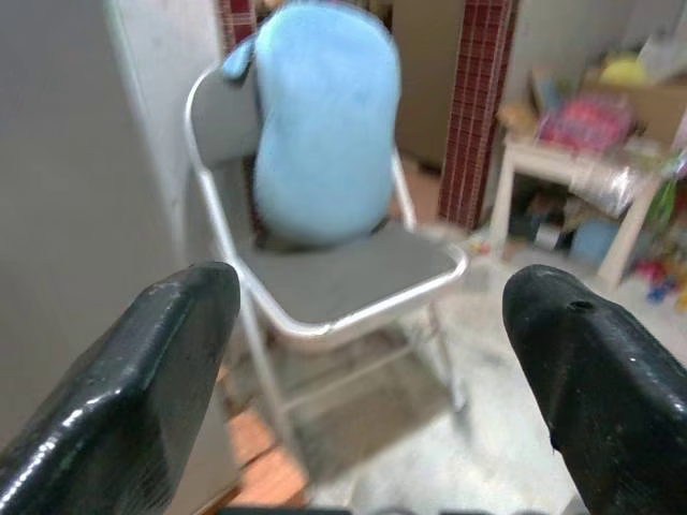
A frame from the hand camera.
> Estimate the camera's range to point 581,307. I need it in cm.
About 7.7cm.
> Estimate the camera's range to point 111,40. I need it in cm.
About 34.7cm.
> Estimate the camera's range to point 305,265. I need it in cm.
About 85.7cm.
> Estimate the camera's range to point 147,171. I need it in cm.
About 40.4cm.
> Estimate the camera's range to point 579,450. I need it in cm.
About 7.3cm.
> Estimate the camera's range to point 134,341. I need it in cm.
About 6.5cm.
